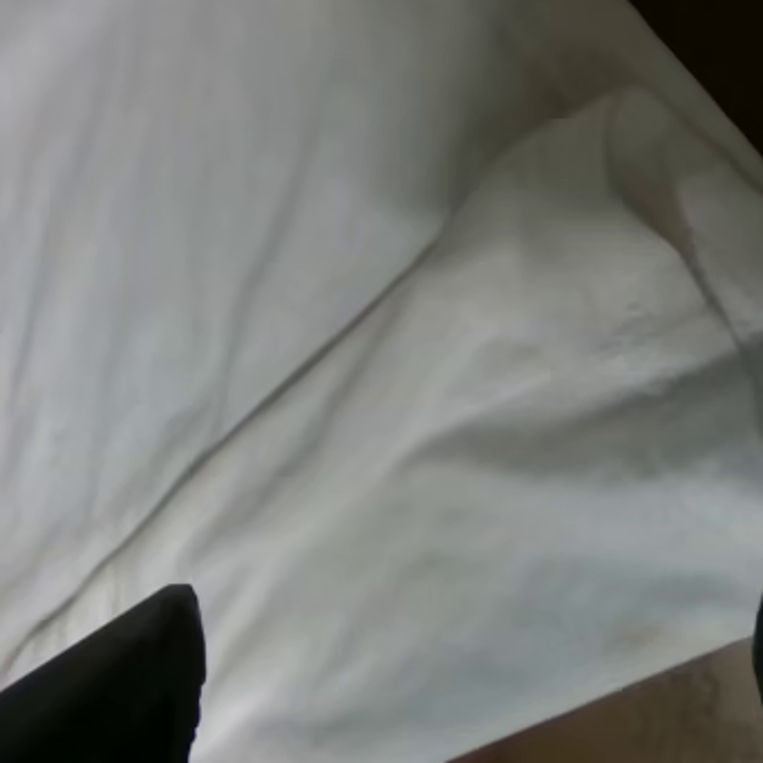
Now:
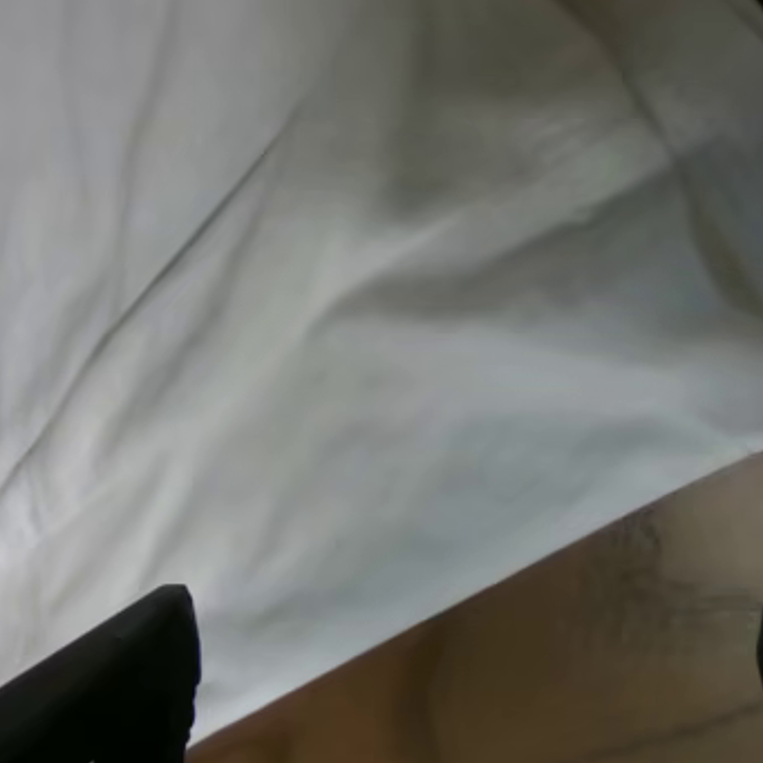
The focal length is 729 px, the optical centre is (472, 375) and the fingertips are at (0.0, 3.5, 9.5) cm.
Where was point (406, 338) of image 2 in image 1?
[485, 482]
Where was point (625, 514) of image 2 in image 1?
[686, 658]
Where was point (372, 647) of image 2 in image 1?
out of view
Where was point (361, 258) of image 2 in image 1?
[450, 408]
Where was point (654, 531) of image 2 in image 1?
[713, 676]
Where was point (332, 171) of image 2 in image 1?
[430, 334]
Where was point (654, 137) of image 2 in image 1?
[723, 328]
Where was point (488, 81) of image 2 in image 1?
[577, 270]
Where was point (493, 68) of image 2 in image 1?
[581, 259]
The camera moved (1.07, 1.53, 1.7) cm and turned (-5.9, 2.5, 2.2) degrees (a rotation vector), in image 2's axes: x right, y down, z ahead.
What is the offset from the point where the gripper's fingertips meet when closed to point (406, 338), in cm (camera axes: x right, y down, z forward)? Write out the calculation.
In image 1: (485, 482)
Lens distortion: small
Corrected for the turn = (485, 482) rotated by (5.9, -2.5, -2.2) degrees = (456, 406)
Shift in y = 406 - 338 = 68 px
Pixels from centre = 406 - 375 = 31 px
Depth = (focal length * move down - pixels from centre * move ahead) / shift = (729 * 1.53 - 31 * 1.7) / 68 = (1115.37 - 52.7) / 68 = 1062.67 / 68 = 15.6 cm
Right of the camera = (x - centre x) * depth / focal length = (406 - 472) * 15.6 / 729 = -1.4 cm
Down from the camera = (y - centre y) * depth / focal length = (338 - 375) * 15.6 / 729 = -0.8 cm
From the fingertips = (right, down, depth) - fingertips = (-1.4, -0.8, 15.6) - (0.0, 3.5, 9.5) = (-1.4, -4.3, 6.1) cm
Is that point where the fingertips would close? no
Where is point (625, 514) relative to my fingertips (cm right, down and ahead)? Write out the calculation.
In image 1: (686, 658)
Lens distortion: small
Corrected for the turn = (686, 658) rotated by (5.9, -2.5, -2.2) degrees = (654, 565)
Shift in y = 565 - 514 = 51 px
Pixels from centre = 565 - 375 = 190 px
Depth = (focal length * move down - pixels from centre * move ahead) / shift = (729 * 1.53 - 190 * 1.7) / 51 = (1115.37 - 323) / 51 = 792.37 / 51 = 15.5 cm
Right of the camera = (x - centre x) * depth / focal length = (625 - 472) * 15.5 / 729 = 3.3 cm
Down from the camera = (y - centre y) * depth / focal length = (514 - 375) * 15.5 / 729 = 3.0 cm
From the fingertips = (right, down, depth) - fingertips = (3.3, 3.0, 15.5) - (0.0, 3.5, 9.5) = (3.3, -0.5, 6.0) cm
Is that point where the fingertips would close? no
